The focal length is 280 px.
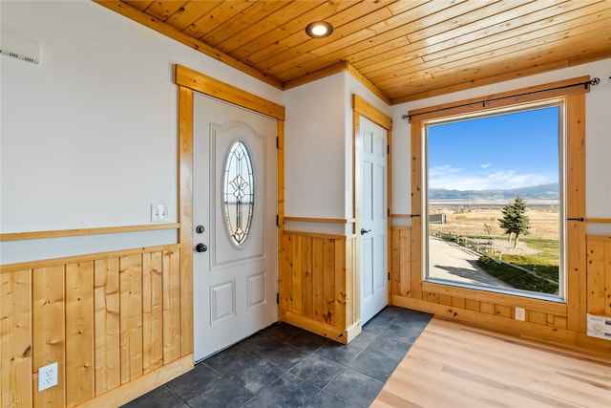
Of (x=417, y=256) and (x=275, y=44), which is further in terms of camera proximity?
(x=417, y=256)

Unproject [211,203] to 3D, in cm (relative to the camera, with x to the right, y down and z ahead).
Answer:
(-76, -1, 227)

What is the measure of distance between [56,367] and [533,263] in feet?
12.2

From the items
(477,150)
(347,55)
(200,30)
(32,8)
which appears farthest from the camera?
(477,150)

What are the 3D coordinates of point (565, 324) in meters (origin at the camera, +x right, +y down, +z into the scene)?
(2.26, 1.04, 2.45)

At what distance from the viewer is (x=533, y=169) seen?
269 cm

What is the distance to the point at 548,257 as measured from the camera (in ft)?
8.59

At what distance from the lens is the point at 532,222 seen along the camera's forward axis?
2707 millimetres

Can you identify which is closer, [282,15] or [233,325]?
[282,15]

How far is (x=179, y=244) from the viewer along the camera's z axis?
2008 mm

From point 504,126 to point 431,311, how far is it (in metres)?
2.08

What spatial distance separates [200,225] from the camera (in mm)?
2186

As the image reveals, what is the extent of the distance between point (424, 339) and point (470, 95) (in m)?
2.45

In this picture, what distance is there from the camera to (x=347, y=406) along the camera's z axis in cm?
171

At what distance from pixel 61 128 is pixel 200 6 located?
42.7 inches

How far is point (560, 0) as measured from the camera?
1693mm

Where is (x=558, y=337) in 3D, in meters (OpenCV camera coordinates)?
(2.21, 1.17, 2.46)

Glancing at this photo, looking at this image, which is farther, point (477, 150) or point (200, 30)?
point (477, 150)

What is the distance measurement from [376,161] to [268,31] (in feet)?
5.45

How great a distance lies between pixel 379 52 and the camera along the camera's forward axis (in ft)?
7.56

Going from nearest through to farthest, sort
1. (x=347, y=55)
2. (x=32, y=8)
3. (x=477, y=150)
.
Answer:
(x=32, y=8), (x=347, y=55), (x=477, y=150)

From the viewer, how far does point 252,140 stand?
2.57m

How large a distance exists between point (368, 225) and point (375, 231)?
0.61 ft
